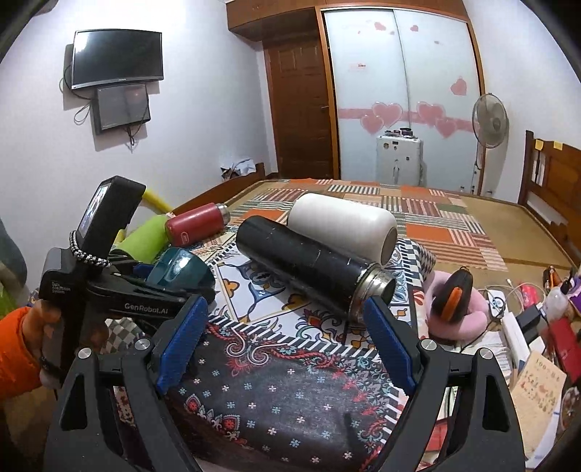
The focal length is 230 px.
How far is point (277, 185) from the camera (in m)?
1.387
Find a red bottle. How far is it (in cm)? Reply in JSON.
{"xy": [196, 225], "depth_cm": 39.2}
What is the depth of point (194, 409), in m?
0.135
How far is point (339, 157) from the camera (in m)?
2.066
